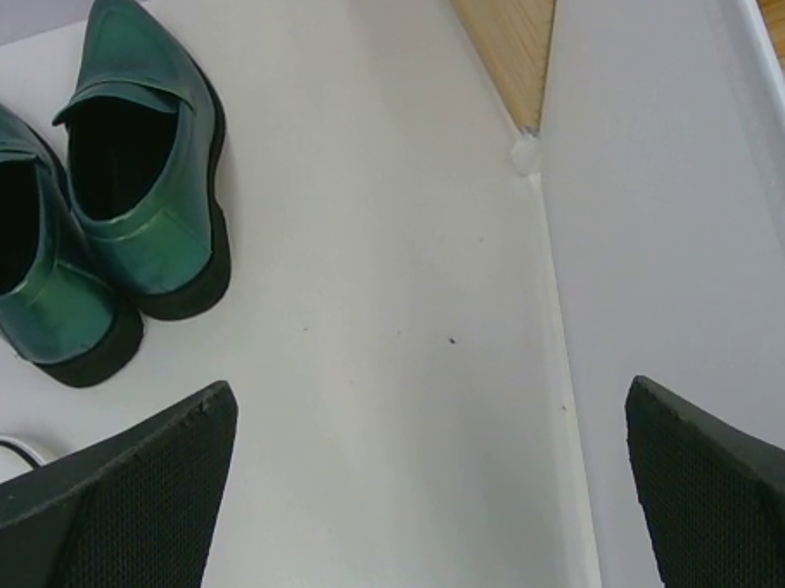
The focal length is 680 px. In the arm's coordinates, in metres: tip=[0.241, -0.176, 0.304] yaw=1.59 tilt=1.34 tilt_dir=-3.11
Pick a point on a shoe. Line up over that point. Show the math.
Shoe: pixel (2, 232)
Where the gripper would land: (455, 553)
Gap right in the image ≈ -0.298 m
Gap up in the image ≈ 0.196 m
Image right, in the arm's axes = (cos(yaw), sin(yaw)) = (cos(1.59), sin(1.59)) = (-0.019, 1.000)
Image up, in the arm's axes = (-sin(yaw), cos(yaw)) = (-1.000, -0.019)
Move = gap right × image right + gap up × image up = -0.298 × (-0.019, 1.000) + 0.196 × (-1.000, -0.019) = (-0.190, -0.302) m
Goal = tip + move = (0.241, -0.176) + (-0.190, -0.302) = (0.051, -0.478) m
Length of the move = √((-0.190)² + (-0.302)²) = 0.357 m
Lined up before moving (within 0.02 m)? 0.357 ≥ 0.02, so no
